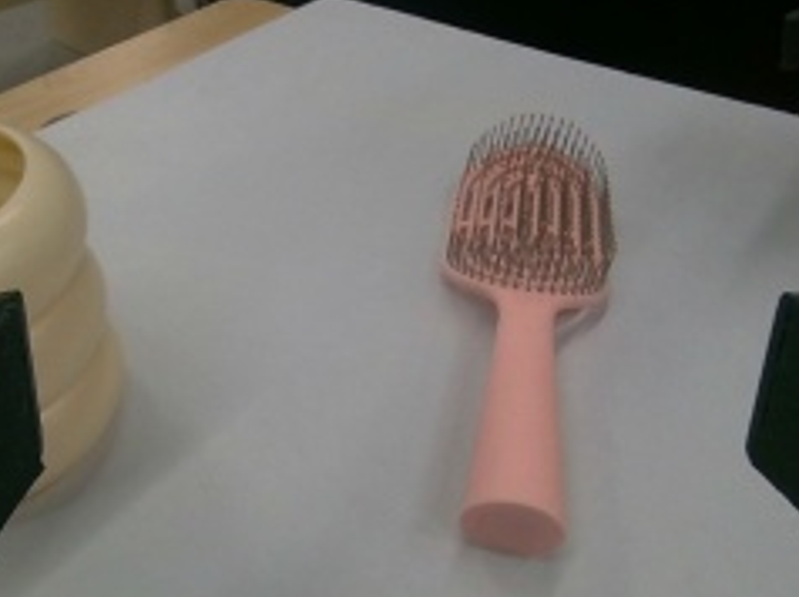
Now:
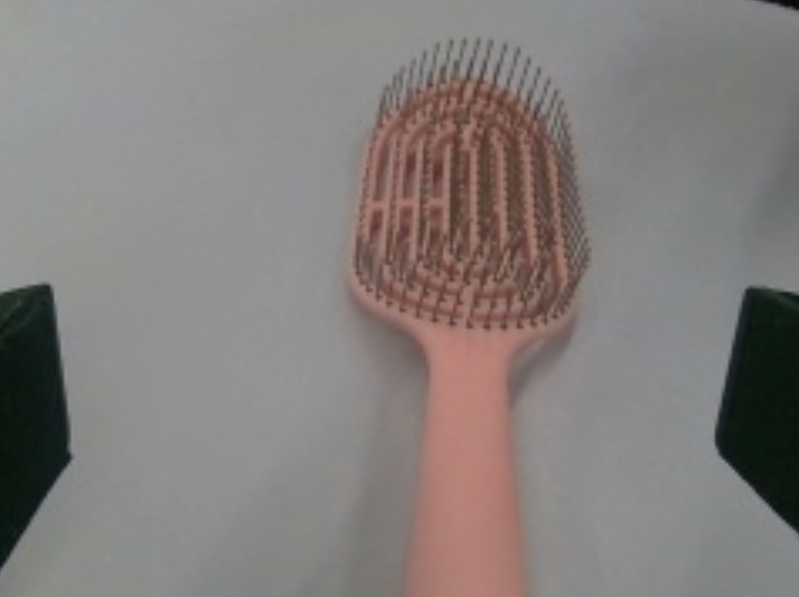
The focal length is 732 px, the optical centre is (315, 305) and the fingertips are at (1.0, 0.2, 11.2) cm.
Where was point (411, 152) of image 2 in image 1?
[490, 191]
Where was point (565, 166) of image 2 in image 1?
[603, 202]
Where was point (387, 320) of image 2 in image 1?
[468, 288]
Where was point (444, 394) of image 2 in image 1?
[506, 331]
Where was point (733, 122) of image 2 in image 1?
[739, 186]
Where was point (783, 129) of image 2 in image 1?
[779, 192]
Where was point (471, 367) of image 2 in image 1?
[528, 314]
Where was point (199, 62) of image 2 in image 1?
[330, 131]
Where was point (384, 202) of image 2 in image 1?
[469, 221]
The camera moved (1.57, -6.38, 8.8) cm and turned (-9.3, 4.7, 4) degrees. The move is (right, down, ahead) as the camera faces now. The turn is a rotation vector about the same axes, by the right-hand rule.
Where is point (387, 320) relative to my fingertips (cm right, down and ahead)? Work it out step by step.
In image 1: (468, 288)
Lens distortion: small
Corrected for the turn = (468, 288) rotated by (9.3, -4.7, -4) degrees = (403, 160)
Shift in y = 160 - 320 = -160 px
Pixels from centre = 160 - 305 = -145 px
Depth = (focal length * move down - pixels from centre * move ahead) / shift = (732 * (-6.38) - (-145) * 8.8) / (-160) = (-4670.16 - (-1276)) / (-160) = -3394.16 / (-160) = 21.2 cm
Right of the camera = (x - centre x) * depth / focal length = (387 - 315) * 21.2 / 732 = 2.1 cm
Down from the camera = (y - centre y) * depth / focal length = (320 - 305) * 21.2 / 732 = 0.4 cm
Offset = (right, down, depth) - fingertips = (2.1, 0.4, 21.2) - (1.0, 0.2, 11.2) = (1.1, 0.2, 10.0) cm
Would the fingertips close on that exact spot? no
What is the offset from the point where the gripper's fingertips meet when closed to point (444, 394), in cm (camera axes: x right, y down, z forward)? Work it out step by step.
In image 1: (506, 331)
Lens distortion: small
Corrected for the turn = (506, 331) rotated by (9.3, -4.7, -4) degrees = (442, 201)
Shift in y = 201 - 394 = -193 px
Pixels from centre = 201 - 305 = -104 px
Depth = (focal length * move down - pixels from centre * move ahead) / shift = (732 * (-6.38) - (-104) * 8.8) / (-193) = (-4670.16 - (-915.2)) / (-193) = -3754.96 / (-193) = 19.5 cm
Right of the camera = (x - centre x) * depth / focal length = (444 - 315) * 19.5 / 732 = 3.4 cm
Down from the camera = (y - centre y) * depth / focal length = (394 - 305) * 19.5 / 732 = 2.4 cm
Offset = (right, down, depth) - fingertips = (3.4, 2.4, 19.5) - (1.0, 0.2, 11.2) = (2.4, 2.2, 8.3) cm
Would the fingertips close on that exact spot? no
